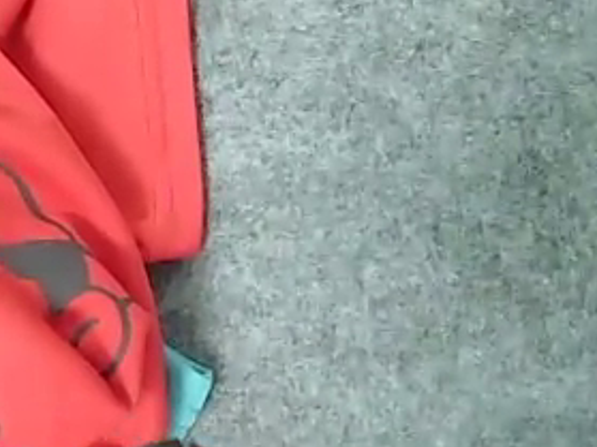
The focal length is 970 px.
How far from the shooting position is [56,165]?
262mm

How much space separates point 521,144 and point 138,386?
13.0 cm

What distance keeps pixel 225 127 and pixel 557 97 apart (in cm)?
9.5

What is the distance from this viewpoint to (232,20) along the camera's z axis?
29.4cm

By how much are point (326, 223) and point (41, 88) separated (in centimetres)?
9.1

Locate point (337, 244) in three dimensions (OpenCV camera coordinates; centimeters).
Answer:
(1.1, 0.6, 28.2)

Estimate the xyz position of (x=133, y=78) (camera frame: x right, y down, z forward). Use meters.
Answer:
(-0.048, -0.042, 0.284)

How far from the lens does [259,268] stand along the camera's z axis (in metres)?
0.281

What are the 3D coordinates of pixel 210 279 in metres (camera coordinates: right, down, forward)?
(-0.025, 0.016, 0.280)

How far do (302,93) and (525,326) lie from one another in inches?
3.64

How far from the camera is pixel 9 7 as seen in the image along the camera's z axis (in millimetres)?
282

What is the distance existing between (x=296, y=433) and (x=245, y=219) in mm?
63

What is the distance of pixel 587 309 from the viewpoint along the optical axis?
280mm

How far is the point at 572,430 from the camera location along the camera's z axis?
0.276 m

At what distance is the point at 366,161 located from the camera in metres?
0.286

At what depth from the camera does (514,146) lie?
11.26 inches

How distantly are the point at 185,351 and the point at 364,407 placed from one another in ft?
0.176

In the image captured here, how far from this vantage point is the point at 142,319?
0.244 m
